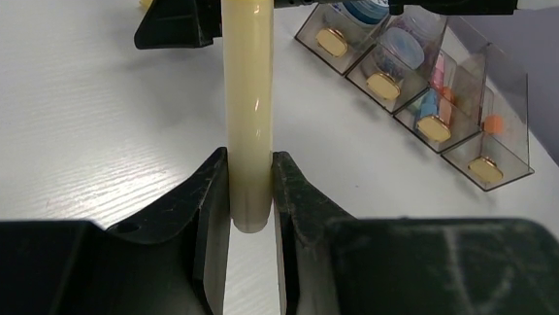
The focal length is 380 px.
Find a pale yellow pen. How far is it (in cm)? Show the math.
Pixel: (247, 71)
Edges: (223, 66), (272, 66)
Apparent size = 272 − 223 = 49 px
Real size ≈ 1.4 cm
Depth = focal length × real size ÷ apparent size = 380 × 1.4 ÷ 49 = 10.9 cm
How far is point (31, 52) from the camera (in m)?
0.306
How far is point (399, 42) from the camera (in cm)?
45.8
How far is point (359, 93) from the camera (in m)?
0.468
